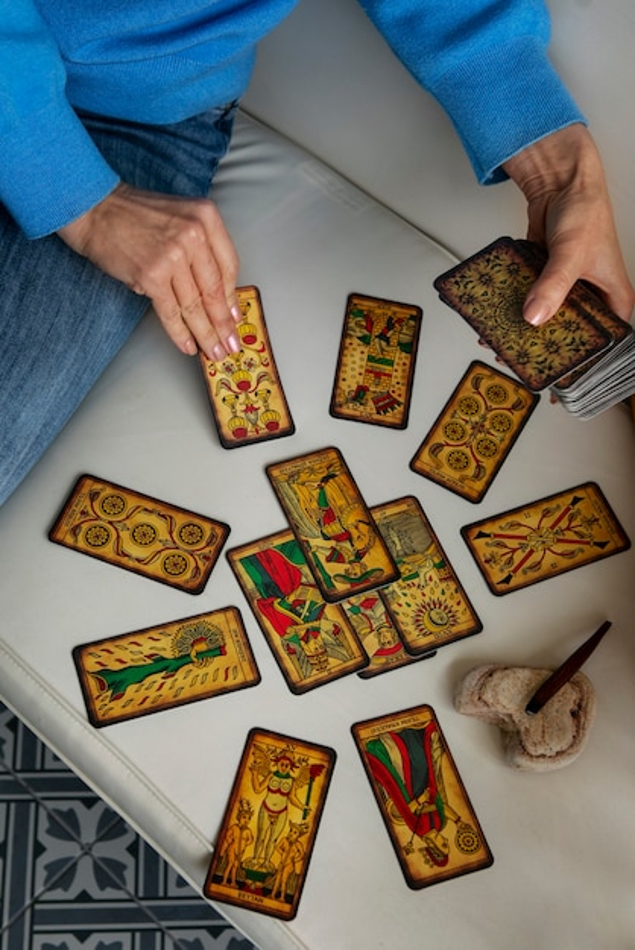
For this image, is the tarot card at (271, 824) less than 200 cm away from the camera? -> yes
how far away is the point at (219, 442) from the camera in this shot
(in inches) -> That's 43.5 in.
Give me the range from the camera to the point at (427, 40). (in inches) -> The point at (427, 40) sits about 42.9 in away.
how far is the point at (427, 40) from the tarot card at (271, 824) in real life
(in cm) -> Roughly 56.1 cm in a straight line.
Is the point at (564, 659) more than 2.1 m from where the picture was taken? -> no
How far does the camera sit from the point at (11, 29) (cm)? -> About 96.8 cm.
